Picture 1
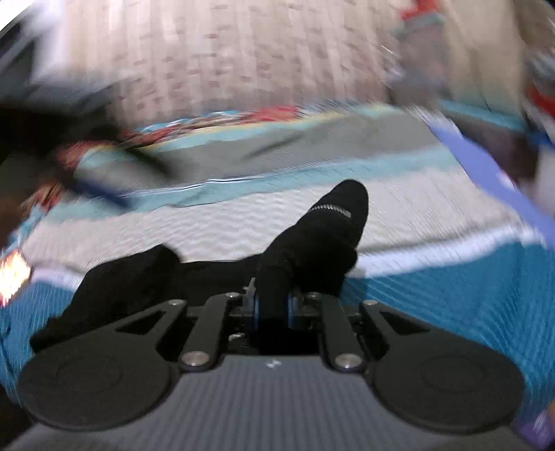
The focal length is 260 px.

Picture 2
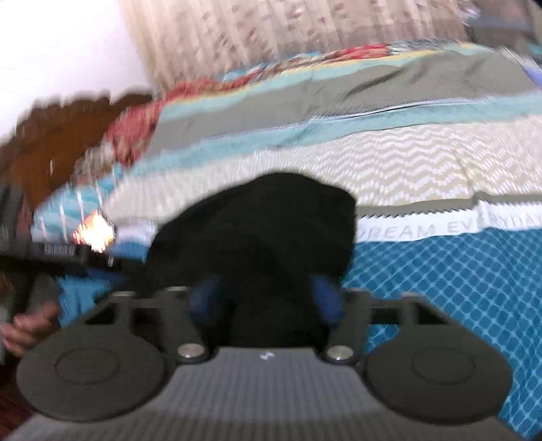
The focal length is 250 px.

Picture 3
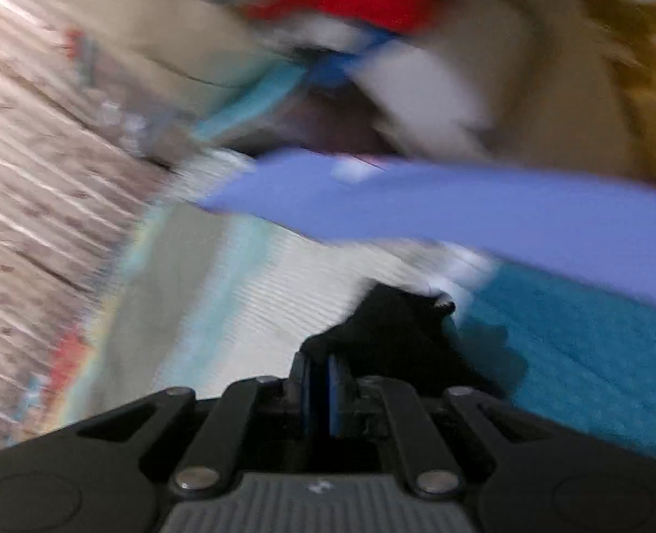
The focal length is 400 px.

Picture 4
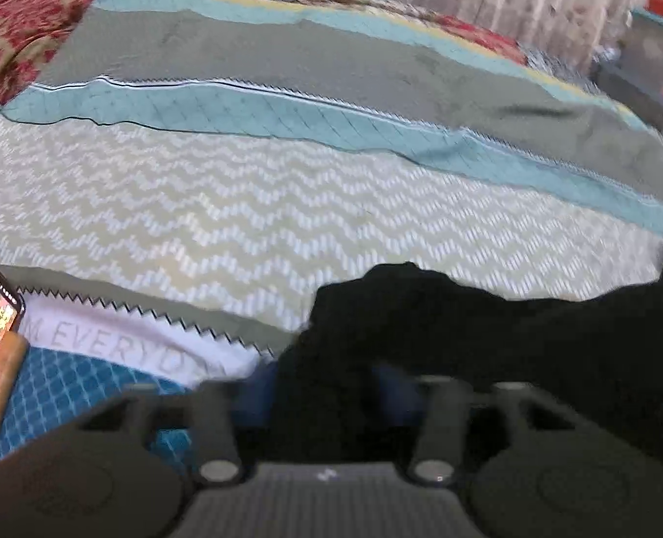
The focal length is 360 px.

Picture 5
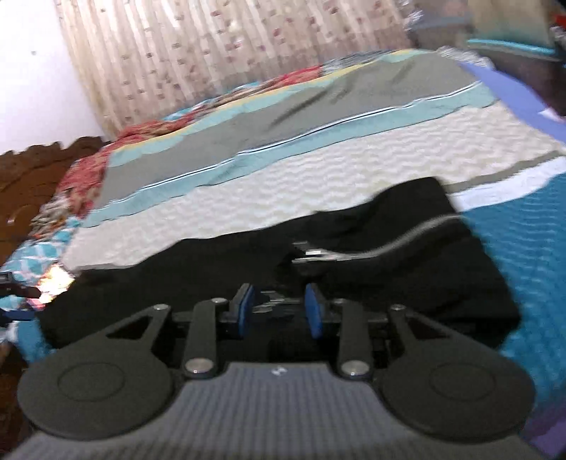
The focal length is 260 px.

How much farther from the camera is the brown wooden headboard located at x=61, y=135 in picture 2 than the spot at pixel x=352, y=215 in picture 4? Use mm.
625 millimetres
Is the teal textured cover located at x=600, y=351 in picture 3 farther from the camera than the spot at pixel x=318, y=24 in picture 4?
No
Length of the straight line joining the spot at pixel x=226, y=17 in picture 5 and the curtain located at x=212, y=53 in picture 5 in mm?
Approximately 241 millimetres
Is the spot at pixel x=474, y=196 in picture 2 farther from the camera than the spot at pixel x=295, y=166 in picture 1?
No
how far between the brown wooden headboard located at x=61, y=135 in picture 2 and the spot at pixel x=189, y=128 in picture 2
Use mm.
Approximately 778 millimetres
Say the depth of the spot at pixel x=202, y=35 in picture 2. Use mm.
Approximately 1280 millimetres
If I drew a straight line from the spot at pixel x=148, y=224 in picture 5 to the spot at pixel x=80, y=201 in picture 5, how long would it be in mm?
Approximately 623 millimetres
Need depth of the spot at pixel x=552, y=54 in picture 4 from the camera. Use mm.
Approximately 1050 millimetres
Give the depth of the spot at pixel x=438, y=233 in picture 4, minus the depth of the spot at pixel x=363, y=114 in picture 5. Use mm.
-265 millimetres
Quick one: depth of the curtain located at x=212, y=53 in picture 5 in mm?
Approximately 1271 millimetres
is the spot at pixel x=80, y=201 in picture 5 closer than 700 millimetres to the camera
No
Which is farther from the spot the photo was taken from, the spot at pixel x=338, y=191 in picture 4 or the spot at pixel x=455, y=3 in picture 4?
The spot at pixel x=455, y=3 in picture 4
